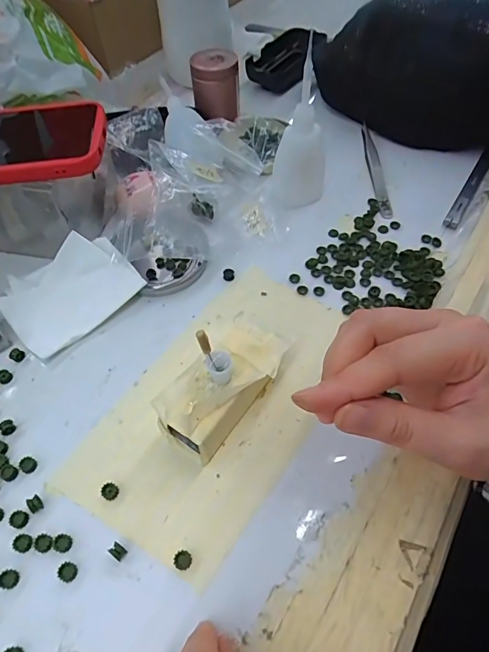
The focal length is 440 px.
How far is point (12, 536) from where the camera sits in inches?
9.11

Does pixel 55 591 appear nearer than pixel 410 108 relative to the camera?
Yes

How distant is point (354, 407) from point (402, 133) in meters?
0.434

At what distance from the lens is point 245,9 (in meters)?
0.764

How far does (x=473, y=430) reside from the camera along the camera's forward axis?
0.609 ft

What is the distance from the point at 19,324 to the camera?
0.303 m

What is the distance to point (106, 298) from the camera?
0.316 m

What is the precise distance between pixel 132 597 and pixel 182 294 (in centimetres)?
19.2

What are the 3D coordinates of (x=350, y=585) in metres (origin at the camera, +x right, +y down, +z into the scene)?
(0.053, 0.129, 0.217)

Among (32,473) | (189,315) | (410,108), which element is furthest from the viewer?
(410,108)

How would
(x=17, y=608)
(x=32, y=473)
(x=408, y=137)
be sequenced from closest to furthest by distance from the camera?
(x=17, y=608)
(x=32, y=473)
(x=408, y=137)

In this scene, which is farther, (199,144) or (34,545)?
(199,144)

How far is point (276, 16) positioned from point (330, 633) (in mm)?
877

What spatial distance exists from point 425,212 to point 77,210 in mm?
283

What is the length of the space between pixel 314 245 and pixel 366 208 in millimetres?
64

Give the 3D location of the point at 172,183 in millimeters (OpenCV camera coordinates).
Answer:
(-54, -107, 329)

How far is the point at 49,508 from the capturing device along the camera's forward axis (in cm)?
24.1

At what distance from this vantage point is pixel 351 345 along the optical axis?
19.8 centimetres

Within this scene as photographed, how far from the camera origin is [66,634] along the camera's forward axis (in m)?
0.210

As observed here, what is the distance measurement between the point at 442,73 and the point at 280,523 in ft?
1.292

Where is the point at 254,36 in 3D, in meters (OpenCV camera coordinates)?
(0.012, -0.355, 0.536)

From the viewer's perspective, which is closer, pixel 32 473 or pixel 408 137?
pixel 32 473

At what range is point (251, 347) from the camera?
25.8cm
